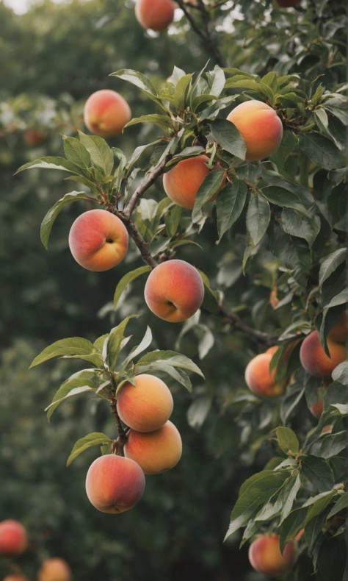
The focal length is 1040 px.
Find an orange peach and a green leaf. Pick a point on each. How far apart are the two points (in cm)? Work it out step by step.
Orange peach: at (174, 290), depth ~ 120.8 cm
Green leaf: at (255, 496), depth ~ 115.0 cm
Difference across the image ~ 24.4 cm
Depth difference = 120.8 - 115.0 = 5.8 cm
Total distance = sqrt(difference across the image**2 + depth difference**2) = sqrt(24.4**2 + 5.8**2) = 25.1 cm
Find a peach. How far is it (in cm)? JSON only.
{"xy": [98, 240], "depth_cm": 118.2}
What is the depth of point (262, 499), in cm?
115.2
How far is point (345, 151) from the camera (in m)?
1.236
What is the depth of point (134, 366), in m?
1.179
